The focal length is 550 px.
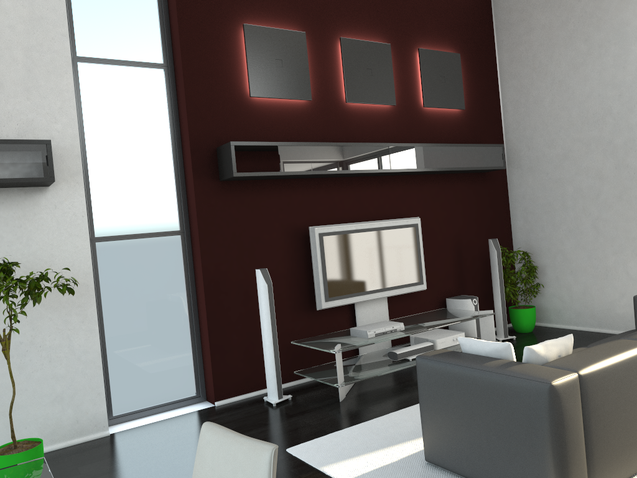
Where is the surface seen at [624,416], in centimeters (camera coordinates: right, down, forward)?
(157, 91, 284)

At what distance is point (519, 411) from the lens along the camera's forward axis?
2.66 meters

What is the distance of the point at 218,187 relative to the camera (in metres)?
4.97

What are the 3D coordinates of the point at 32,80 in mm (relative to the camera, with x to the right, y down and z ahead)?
(-2164, -1199, 4177)

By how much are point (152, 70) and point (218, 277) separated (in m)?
1.94

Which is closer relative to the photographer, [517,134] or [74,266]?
[74,266]

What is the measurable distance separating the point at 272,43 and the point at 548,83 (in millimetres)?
3423

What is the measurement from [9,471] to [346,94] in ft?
15.3

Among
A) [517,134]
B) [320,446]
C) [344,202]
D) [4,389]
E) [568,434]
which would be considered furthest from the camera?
[517,134]

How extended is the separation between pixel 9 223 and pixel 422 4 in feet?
16.3

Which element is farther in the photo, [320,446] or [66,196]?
[66,196]

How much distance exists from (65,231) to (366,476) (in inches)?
113

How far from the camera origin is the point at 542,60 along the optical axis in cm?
659

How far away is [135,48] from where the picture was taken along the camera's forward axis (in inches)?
190

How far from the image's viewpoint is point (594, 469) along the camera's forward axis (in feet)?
8.80

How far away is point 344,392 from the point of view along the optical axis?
475 centimetres

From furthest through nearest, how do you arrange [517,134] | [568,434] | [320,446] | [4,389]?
1. [517,134]
2. [4,389]
3. [320,446]
4. [568,434]

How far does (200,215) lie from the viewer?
16.0ft

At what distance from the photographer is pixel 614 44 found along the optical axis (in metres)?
5.88

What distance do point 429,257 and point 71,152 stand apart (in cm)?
390

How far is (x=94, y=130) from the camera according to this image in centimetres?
461

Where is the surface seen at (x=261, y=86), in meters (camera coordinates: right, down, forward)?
(-0.53, -1.43, 5.18)

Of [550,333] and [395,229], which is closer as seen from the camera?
[395,229]
